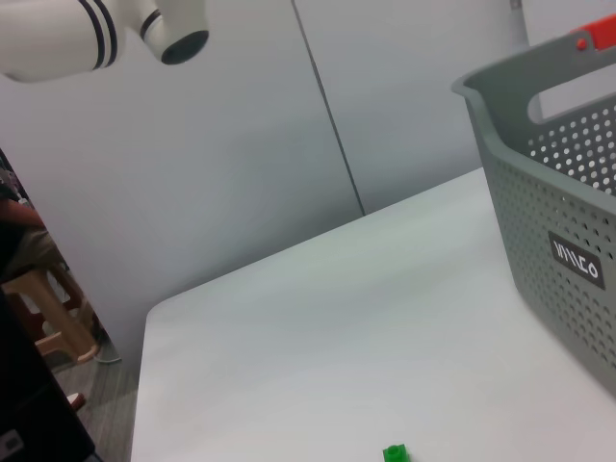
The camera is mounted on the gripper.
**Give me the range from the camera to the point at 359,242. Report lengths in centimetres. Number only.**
72.5

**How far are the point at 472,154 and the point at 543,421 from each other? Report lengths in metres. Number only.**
0.520

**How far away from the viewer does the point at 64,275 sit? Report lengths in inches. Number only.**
84.4

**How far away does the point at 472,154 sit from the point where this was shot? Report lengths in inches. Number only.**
33.2

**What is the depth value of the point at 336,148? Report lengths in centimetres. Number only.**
80.2

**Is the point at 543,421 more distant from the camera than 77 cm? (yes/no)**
No.

